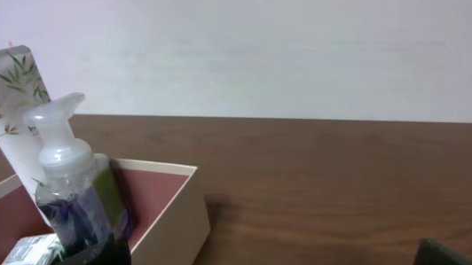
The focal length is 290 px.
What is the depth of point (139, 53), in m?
0.598
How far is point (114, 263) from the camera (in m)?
0.086
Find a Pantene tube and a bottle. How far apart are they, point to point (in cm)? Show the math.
Pantene tube: at (19, 93), depth ≈ 26.3 cm
Bottle: at (80, 203), depth ≈ 25.8 cm
Difference across the image ≈ 11.7 cm
Depth difference = 26.3 − 25.8 = 0.5 cm
Distance = √(difference across the image² + depth difference²) = √(11.7² + 0.5²) = 11.7 cm
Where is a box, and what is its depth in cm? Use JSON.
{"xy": [162, 195], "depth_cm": 32.1}
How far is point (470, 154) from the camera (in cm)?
46.7
